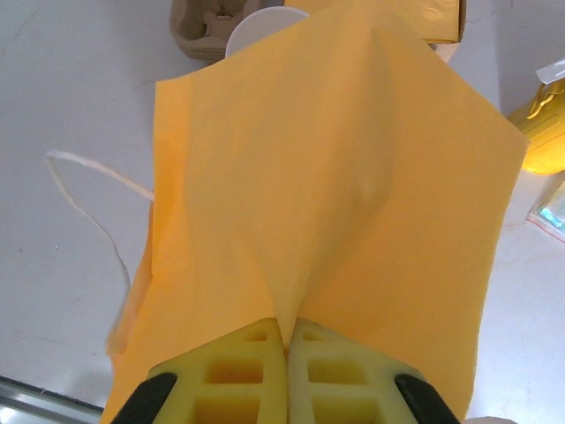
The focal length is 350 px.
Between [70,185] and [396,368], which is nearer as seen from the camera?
[396,368]

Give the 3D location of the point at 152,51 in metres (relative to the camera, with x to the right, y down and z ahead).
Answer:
(-0.179, -0.224, 0.481)

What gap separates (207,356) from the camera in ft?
0.232

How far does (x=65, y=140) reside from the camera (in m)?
0.467

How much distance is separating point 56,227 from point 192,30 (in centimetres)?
30.7

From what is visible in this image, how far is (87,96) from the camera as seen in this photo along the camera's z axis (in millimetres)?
476

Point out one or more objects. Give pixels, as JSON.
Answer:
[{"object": "yellow napkin", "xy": [326, 177]}]

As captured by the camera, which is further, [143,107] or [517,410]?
[143,107]

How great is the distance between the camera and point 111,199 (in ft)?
1.471

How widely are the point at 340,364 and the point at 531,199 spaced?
447 mm

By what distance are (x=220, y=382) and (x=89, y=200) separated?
0.450 meters

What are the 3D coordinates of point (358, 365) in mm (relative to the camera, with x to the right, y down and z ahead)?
(16, 31, 69)

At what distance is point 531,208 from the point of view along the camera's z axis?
0.408m

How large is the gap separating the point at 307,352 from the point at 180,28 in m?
0.440

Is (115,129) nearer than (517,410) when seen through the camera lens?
No

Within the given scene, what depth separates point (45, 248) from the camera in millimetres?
444

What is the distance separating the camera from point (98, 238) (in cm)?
44.1

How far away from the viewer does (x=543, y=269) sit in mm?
396
